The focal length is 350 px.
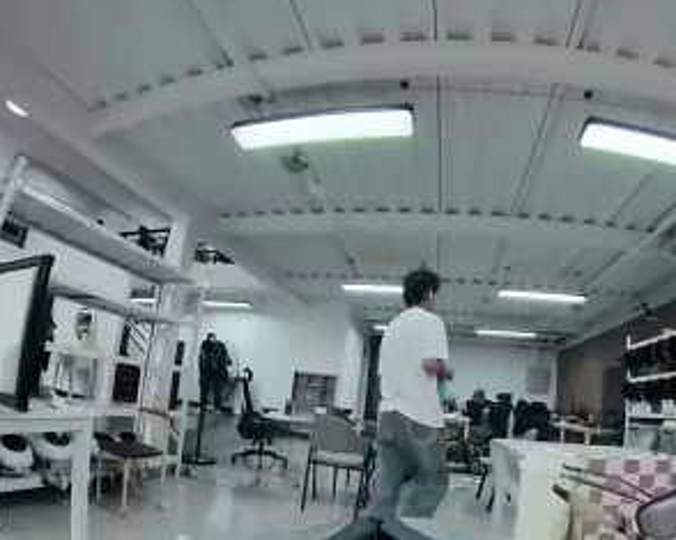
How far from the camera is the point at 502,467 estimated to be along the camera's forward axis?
149.9cm

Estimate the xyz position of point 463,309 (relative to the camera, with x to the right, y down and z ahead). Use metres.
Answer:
(1.809, 0.525, 4.816)

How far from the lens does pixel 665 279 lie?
3.502 metres

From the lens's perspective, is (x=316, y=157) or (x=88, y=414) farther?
(x=316, y=157)

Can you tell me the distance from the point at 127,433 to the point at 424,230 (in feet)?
10.791

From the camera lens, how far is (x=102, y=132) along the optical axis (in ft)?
8.330

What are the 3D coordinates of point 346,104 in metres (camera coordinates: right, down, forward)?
(0.044, -1.167, 2.433)

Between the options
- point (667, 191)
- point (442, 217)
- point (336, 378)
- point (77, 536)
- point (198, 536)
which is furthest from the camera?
point (336, 378)

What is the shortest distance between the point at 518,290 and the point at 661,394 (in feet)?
7.057

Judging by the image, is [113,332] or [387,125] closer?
[387,125]

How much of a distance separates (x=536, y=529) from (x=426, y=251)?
4.164 m

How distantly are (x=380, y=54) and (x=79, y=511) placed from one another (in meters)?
2.646

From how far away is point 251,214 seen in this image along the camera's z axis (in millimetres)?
4160

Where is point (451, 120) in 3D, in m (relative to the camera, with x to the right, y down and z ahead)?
(0.780, -1.086, 2.398)

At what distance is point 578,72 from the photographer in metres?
1.580

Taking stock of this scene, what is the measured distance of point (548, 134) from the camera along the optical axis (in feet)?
7.429

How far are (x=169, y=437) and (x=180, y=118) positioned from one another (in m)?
2.857

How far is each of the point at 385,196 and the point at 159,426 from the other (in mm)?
3098

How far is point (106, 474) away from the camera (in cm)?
196.9

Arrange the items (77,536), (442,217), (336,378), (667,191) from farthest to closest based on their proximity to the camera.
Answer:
1. (336,378)
2. (442,217)
3. (667,191)
4. (77,536)

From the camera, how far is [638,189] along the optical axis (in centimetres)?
243.3

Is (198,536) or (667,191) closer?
(198,536)

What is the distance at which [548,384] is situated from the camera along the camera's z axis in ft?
14.517
